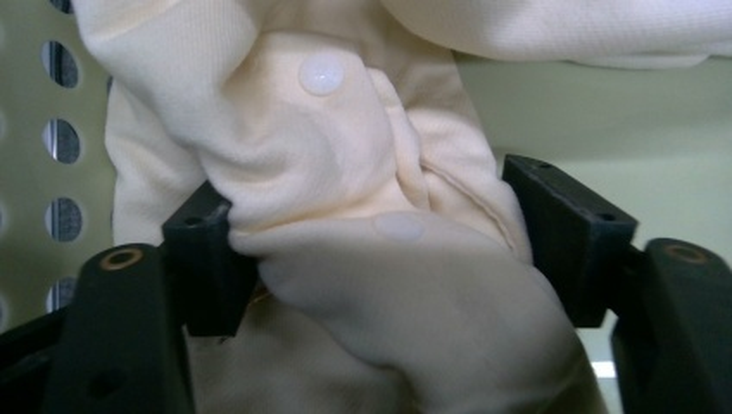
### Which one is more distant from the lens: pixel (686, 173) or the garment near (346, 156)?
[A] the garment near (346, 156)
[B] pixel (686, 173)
B

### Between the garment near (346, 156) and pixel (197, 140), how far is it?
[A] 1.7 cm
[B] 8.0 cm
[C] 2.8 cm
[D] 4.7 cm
C

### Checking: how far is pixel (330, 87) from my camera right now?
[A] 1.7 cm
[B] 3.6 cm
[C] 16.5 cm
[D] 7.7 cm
D

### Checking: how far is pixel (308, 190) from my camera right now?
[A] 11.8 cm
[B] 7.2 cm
B

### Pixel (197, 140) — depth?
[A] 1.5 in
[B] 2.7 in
B

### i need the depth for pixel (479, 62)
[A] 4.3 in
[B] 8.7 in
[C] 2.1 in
A

